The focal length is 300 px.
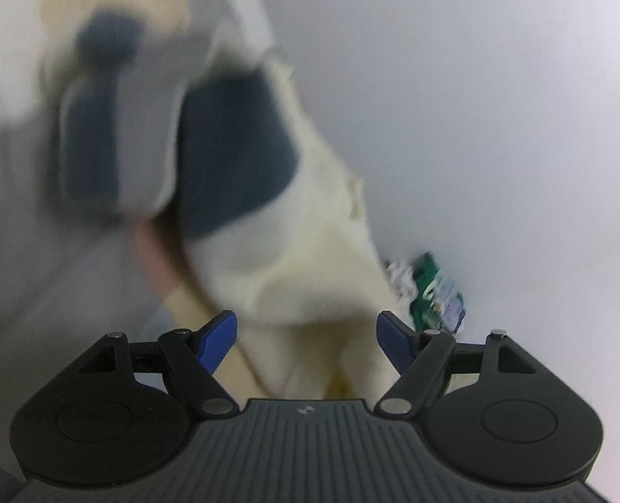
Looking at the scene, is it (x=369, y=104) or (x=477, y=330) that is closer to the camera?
(x=369, y=104)

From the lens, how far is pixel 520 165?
3.386 ft

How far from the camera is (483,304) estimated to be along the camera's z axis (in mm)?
1477

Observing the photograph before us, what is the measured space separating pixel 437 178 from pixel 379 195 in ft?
0.85

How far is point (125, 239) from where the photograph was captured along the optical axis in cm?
16.6

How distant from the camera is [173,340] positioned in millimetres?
91

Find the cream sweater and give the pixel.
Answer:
(308,275)

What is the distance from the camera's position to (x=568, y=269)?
4.210 feet

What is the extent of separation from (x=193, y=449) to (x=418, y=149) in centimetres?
121.1

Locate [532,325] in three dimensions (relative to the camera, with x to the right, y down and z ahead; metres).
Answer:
(1.151, 0.390, 1.231)

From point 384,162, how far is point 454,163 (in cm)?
29.2

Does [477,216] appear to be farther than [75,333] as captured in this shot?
Yes

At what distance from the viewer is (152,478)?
0.04m

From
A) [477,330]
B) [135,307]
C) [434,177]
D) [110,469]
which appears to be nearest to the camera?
[110,469]

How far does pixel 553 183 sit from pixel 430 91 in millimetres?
742

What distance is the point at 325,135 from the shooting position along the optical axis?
1.11m

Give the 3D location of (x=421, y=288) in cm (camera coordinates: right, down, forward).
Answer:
(47.9, 16.2, 124.8)

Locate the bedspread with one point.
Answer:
(235, 154)

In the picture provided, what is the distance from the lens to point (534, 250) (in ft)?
4.15
